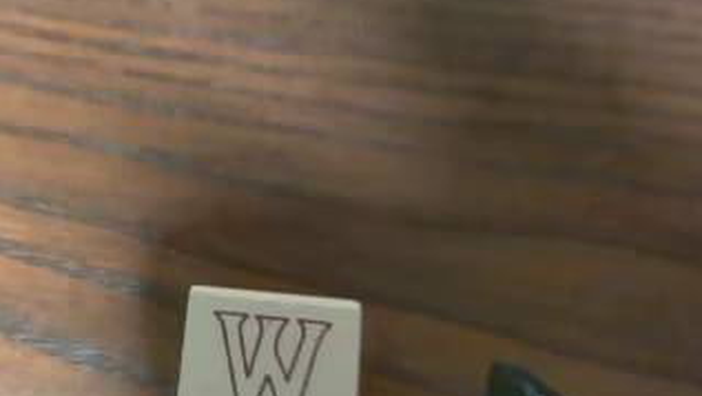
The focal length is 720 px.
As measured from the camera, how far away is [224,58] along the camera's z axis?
0.552 feet

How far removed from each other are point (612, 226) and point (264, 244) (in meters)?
0.075

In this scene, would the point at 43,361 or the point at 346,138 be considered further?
the point at 346,138

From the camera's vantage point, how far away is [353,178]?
6.49 inches

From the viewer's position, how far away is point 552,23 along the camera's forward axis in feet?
0.591

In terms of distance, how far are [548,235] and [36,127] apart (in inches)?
4.63

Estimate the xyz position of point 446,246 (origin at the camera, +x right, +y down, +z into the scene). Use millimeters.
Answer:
(20, 10, 164)

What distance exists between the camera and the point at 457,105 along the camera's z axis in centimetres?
17.2

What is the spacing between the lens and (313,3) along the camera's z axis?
0.573 ft

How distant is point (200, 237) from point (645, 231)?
9.6 cm

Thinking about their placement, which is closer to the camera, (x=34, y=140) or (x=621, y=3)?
(x=34, y=140)

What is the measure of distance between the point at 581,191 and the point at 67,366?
0.118m

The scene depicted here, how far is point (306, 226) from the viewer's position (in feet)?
0.527

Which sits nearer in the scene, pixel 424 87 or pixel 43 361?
pixel 43 361

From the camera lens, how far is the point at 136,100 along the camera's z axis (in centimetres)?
16.3

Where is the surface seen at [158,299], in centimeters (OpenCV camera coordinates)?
(-4.2, 2.2, 15.3)

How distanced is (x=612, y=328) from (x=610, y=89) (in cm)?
5.4

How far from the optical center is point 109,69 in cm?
16.4

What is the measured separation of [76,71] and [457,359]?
10.8 centimetres

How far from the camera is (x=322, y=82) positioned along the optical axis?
170mm

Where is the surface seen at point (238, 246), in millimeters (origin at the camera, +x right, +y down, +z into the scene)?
(-25, 11, 158)
